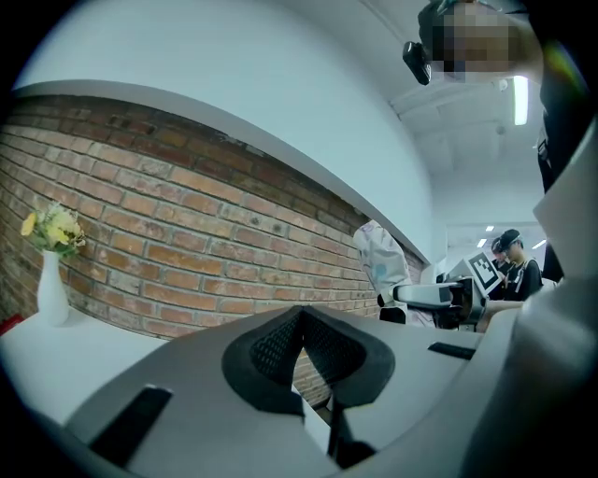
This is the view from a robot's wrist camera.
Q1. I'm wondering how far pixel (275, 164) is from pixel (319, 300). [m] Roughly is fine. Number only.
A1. 0.60

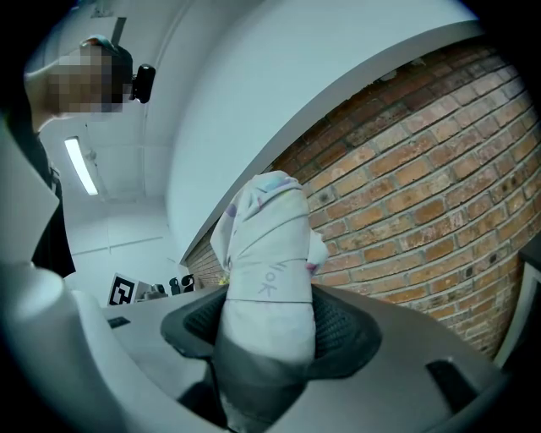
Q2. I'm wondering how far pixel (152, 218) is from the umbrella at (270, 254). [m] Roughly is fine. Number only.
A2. 3.37

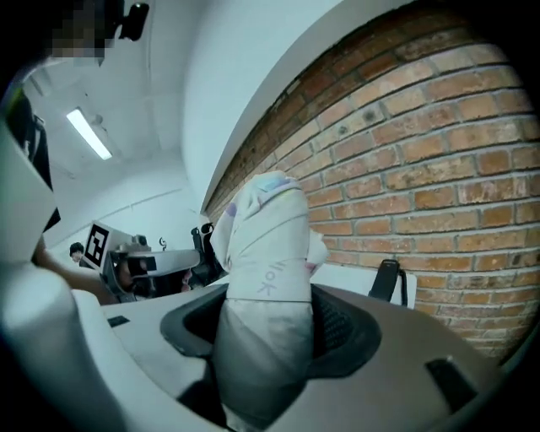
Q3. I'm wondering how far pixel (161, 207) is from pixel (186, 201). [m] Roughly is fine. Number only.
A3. 0.56

